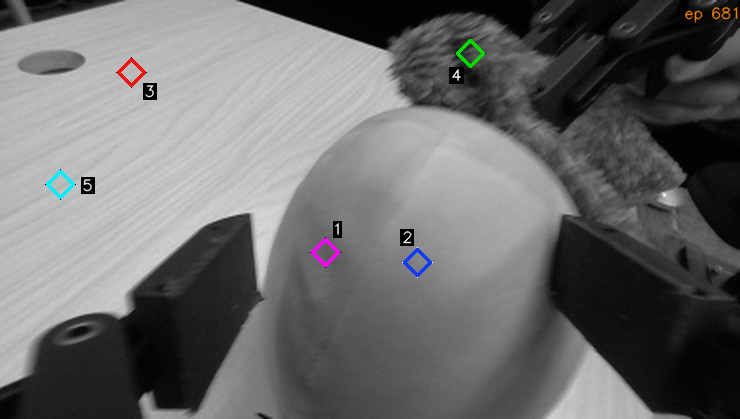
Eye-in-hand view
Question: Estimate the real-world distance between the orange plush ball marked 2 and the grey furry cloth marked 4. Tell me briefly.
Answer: Around 70 millimeters, point to point.

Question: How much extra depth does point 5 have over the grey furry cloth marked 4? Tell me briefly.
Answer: 127 millimeters farther.

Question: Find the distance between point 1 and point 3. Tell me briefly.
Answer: Roughly 354 millimeters in a straight line.

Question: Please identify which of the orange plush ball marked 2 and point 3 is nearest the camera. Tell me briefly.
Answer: Looks like the orange plush ball marked 2.

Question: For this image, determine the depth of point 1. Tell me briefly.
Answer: 103 millimeters from the camera.

